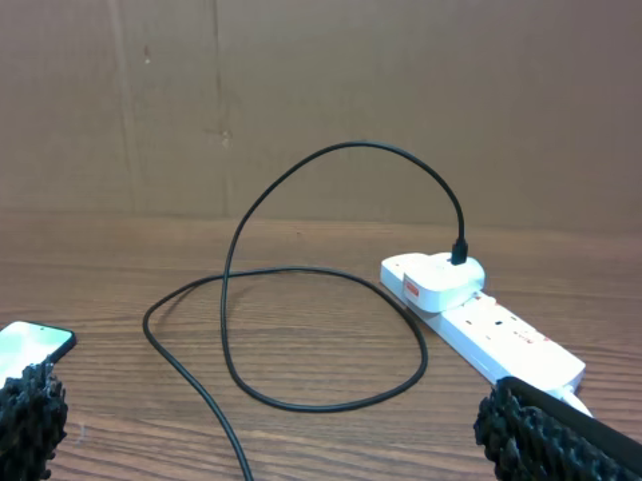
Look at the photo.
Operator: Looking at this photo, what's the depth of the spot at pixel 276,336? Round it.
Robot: Around 40 cm.
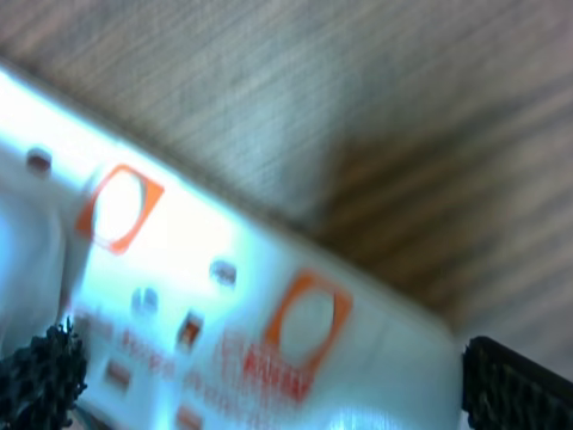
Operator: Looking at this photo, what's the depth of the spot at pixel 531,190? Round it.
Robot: Around 10 cm.
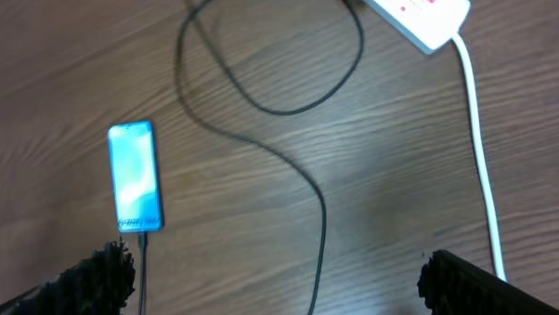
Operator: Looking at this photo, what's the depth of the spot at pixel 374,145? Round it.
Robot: Around 37 cm.
